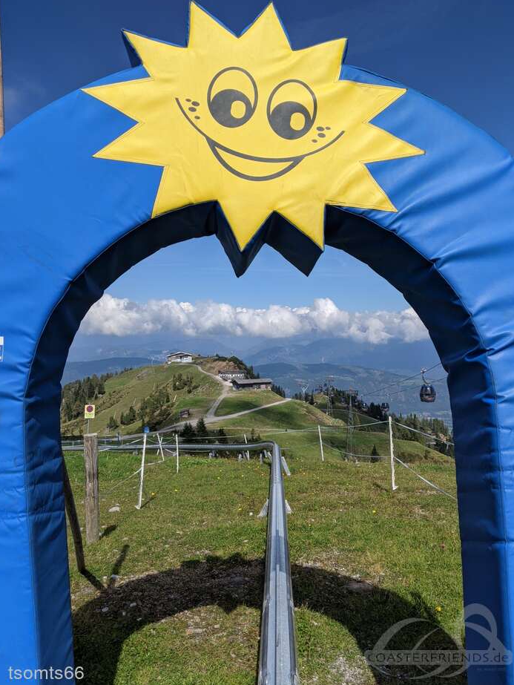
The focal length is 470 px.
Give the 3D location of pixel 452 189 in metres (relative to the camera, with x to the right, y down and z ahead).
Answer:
(1.20, -0.94, 2.84)

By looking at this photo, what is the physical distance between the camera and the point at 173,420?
61.9 m

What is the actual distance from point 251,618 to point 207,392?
242ft

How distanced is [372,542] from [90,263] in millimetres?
6062

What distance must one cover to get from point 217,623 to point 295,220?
14.3ft

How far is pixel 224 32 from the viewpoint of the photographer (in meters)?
2.91

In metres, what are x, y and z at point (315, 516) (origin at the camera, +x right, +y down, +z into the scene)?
(1.05, 3.11, 8.33)

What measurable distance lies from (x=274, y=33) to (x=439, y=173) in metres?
1.38

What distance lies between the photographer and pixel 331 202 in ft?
9.42

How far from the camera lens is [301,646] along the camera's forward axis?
14.7ft

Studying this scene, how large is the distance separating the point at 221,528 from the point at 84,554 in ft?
7.23

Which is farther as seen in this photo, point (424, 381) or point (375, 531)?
point (424, 381)

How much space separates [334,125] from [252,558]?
5.79 metres

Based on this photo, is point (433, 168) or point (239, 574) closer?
point (433, 168)

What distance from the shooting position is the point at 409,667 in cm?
432

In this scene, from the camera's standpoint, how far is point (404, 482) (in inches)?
435

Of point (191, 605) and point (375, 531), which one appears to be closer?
point (191, 605)

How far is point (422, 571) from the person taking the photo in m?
5.90

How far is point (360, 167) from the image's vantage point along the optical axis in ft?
9.42

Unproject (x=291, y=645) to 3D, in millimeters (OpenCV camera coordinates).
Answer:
(136, 1181, 1827)

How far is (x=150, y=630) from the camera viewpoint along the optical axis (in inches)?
191

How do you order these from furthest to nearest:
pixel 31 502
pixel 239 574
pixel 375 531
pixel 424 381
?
pixel 424 381, pixel 375 531, pixel 239 574, pixel 31 502

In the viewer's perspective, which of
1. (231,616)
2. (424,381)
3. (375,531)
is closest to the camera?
(231,616)
